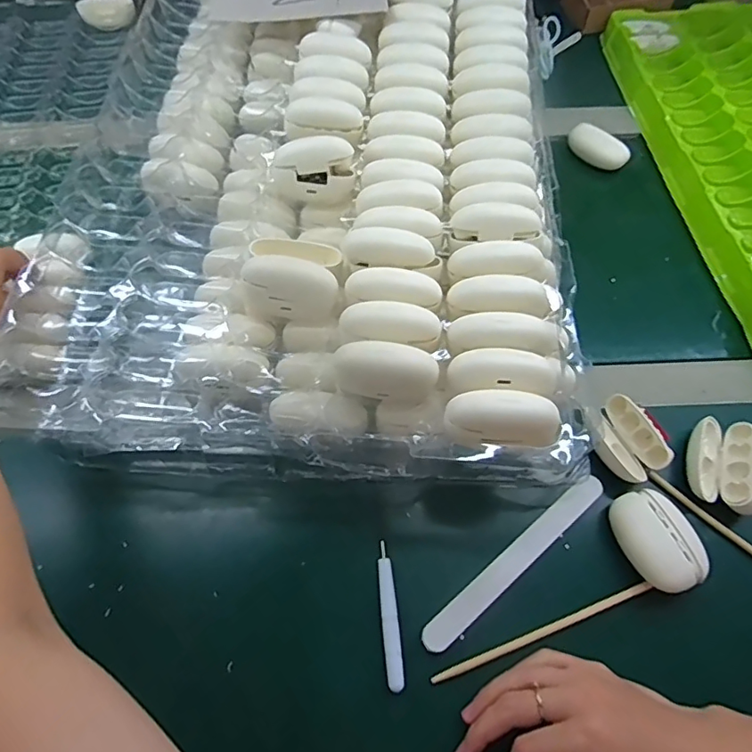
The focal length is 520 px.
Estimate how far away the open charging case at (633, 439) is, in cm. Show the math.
Edge pixels: (608, 398), (665, 469)
Actual size across the view ≈ 6.9 cm
Apparent size = sqrt((665 - 608)^2 + (469 - 398)^2) = 91 px
Depth = focal length * actual size / apparent size = 520 * 6.9 / 91 = 39.4 cm
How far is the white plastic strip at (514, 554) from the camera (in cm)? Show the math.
Edge pixels: (424, 647), (599, 481)
Actual size across the view ≈ 17.0 cm
Apparent size = sqrt((599 - 424)^2 + (647 - 481)^2) = 241 px
Depth = focal length * actual size / apparent size = 520 * 17.0 / 241 = 36.7 cm
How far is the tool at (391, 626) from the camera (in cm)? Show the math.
Edge pixels: (382, 540), (397, 694)
Actual size across the view ≈ 10.5 cm
Apparent size = sqrt((397 - 382)^2 + (694 - 540)^2) = 155 px
Depth = focal length * actual size / apparent size = 520 * 10.5 / 155 = 35.2 cm
